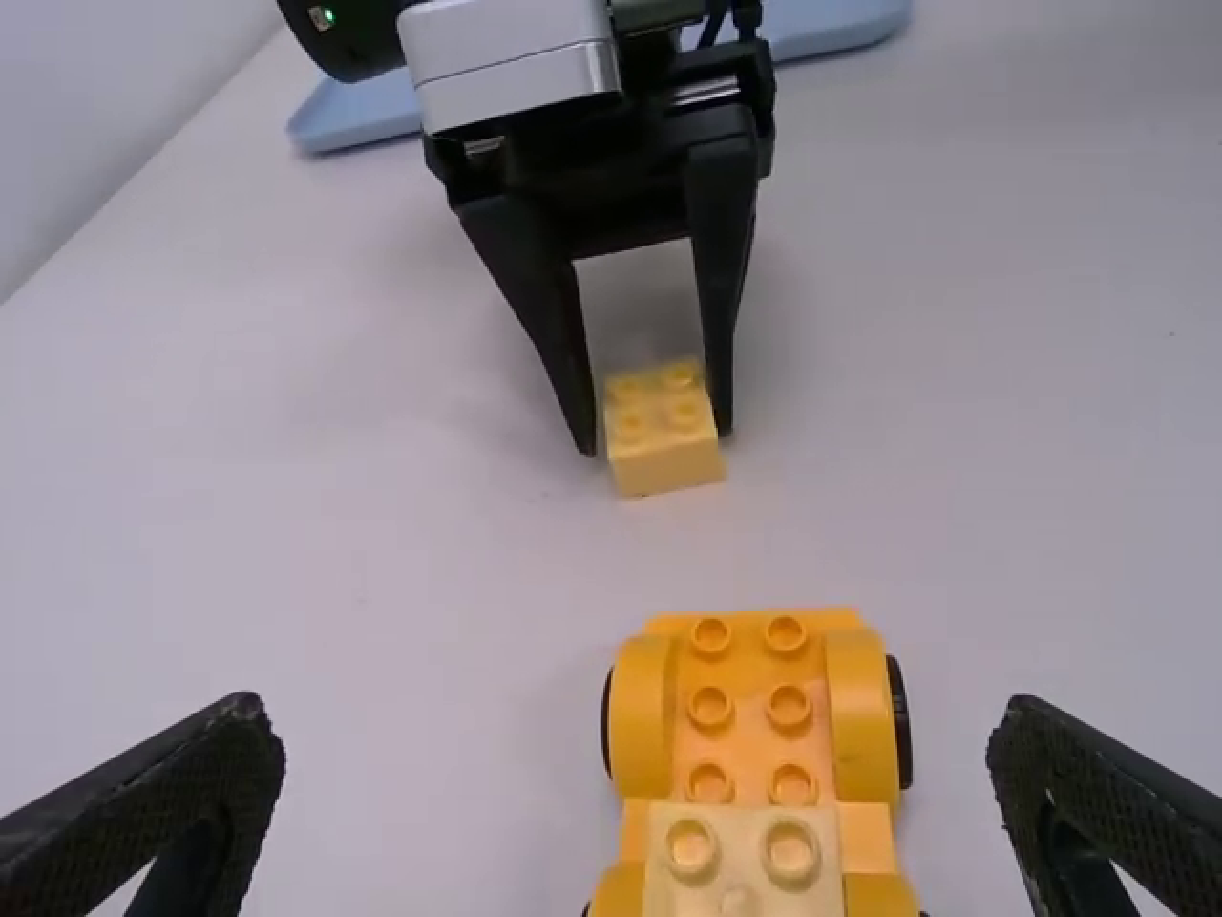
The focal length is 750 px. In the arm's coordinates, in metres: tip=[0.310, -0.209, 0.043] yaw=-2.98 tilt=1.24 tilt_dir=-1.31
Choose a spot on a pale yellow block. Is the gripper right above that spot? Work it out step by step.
Pale yellow block: pixel (741, 866)
Where the gripper would land: (700, 839)
Offset right in the picture: about 0.006 m
Offset up in the picture: about -0.003 m
Picture right, in the arm's axes = (cos(yaw), sin(yaw)) = (cos(-2.98), sin(-2.98)) = (-0.987, -0.161)
Picture up, in the arm's axes = (-sin(yaw), cos(yaw)) = (0.161, -0.987)
Move = offset right * picture right + offset up * picture up = 0.006 * (-0.987, -0.161) + (-0.003) * (0.161, -0.987) = (-0.006, 0.002) m
Goal = tip + move = (0.310, -0.209) + (-0.006, 0.002) = (0.304, -0.207) m
Distance to move = sqrt((-0.006)^2 + 0.002^2) = 0.006 m
Lined up (within 0.02 m)? 0.006 < 0.02, so yes
